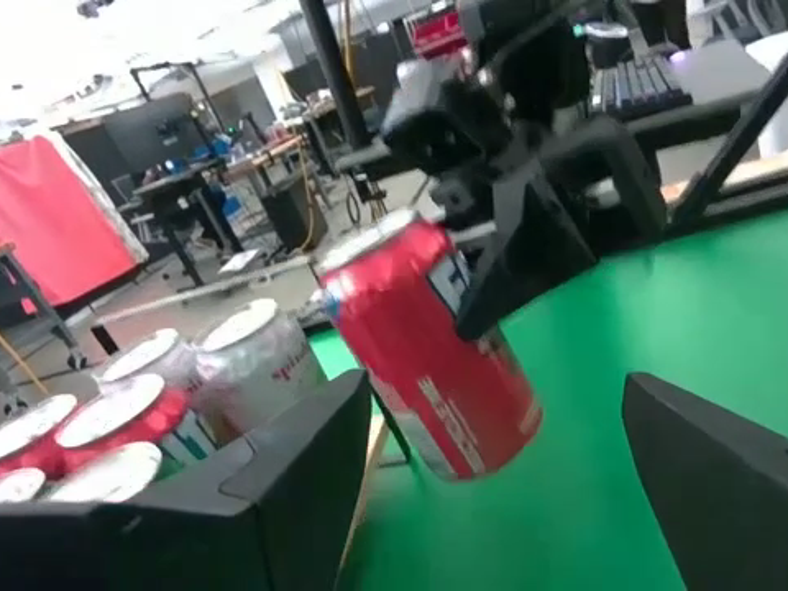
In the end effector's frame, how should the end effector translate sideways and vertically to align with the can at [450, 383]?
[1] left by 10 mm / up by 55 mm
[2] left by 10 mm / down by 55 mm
[2]

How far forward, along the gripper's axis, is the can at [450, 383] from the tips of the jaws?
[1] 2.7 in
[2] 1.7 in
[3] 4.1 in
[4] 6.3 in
[3]

